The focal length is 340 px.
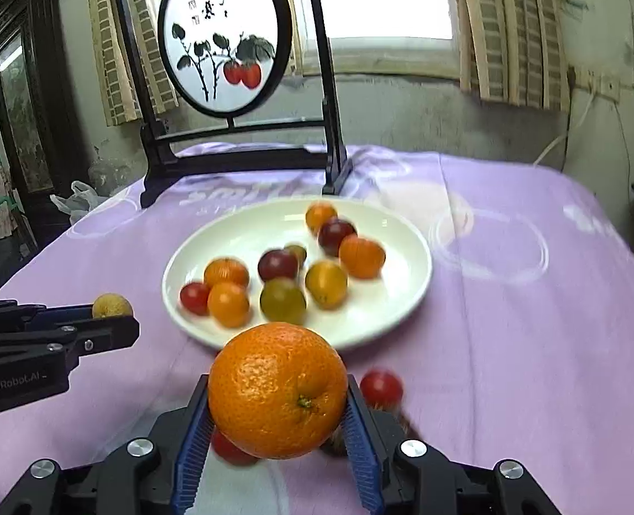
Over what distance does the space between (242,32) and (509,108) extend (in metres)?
0.88

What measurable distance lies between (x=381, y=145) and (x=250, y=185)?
0.69 metres

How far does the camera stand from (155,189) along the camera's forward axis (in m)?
0.59

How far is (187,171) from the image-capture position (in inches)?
23.41

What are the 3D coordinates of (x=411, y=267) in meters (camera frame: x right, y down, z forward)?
(0.090, 0.008, 0.318)

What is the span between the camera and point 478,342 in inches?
9.87

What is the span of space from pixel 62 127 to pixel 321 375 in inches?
68.52

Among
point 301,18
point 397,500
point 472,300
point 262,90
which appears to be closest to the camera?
point 397,500

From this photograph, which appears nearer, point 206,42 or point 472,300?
point 472,300

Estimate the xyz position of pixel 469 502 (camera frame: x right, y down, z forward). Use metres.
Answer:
(0.038, 0.055, 0.059)

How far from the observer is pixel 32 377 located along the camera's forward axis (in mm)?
83

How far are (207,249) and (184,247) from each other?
3.0 cm

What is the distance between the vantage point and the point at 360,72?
98.2 centimetres

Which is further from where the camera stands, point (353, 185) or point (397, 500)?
point (353, 185)

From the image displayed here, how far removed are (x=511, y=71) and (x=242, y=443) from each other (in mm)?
971

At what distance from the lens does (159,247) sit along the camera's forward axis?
0.42 meters

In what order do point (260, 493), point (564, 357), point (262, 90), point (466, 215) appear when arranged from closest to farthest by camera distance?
point (260, 493) < point (564, 357) < point (466, 215) < point (262, 90)

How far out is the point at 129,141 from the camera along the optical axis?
1321mm

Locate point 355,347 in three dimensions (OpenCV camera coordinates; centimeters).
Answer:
(3.2, 7.1, 26.4)

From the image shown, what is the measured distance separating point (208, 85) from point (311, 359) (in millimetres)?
549

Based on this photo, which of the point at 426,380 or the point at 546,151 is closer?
the point at 426,380

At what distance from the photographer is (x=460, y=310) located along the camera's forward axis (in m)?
0.28

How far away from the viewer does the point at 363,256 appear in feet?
1.02
